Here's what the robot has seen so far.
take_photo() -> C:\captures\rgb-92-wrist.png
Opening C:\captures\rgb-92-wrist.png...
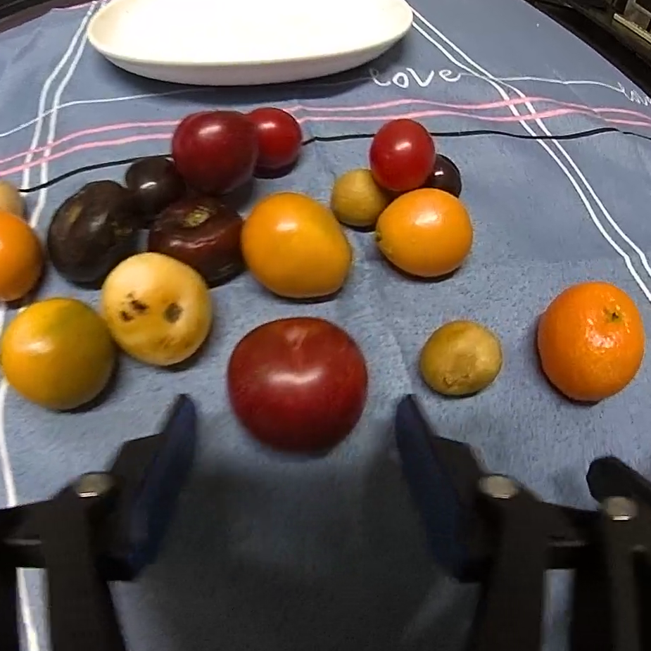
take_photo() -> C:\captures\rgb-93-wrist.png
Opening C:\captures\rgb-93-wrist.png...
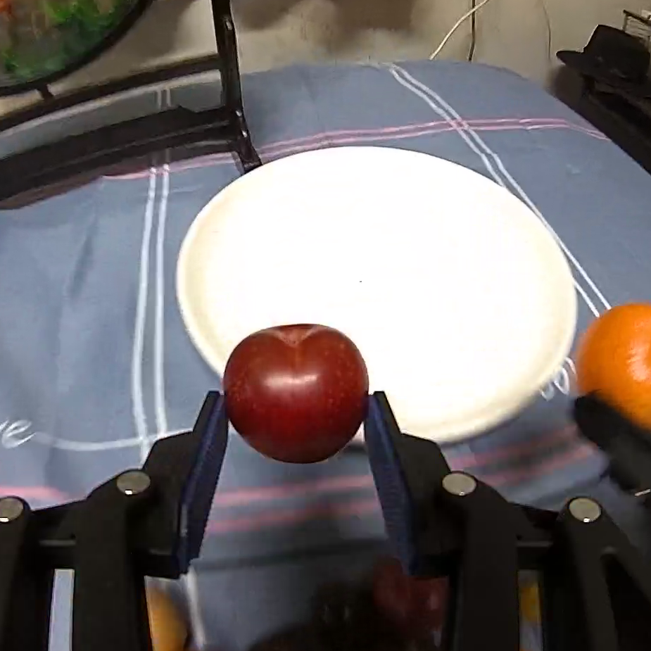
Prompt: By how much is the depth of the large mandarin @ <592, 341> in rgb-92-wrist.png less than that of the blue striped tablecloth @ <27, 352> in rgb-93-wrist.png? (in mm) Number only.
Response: 136

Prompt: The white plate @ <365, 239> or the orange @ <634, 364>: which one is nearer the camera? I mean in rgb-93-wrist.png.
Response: orange

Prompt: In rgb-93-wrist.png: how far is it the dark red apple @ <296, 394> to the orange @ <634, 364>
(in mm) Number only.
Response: 101

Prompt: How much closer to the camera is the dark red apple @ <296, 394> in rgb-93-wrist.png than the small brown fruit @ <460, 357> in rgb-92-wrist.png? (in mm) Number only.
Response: 26

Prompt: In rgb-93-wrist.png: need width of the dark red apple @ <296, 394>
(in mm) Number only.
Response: 39

